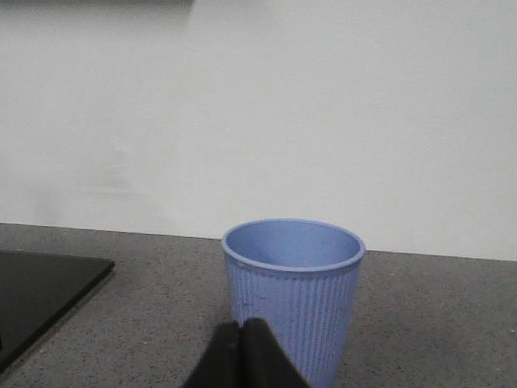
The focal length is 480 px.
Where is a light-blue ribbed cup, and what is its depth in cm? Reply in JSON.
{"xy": [292, 269], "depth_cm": 24.0}
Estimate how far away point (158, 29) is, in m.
0.529
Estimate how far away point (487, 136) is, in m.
0.499
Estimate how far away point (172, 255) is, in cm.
53.3
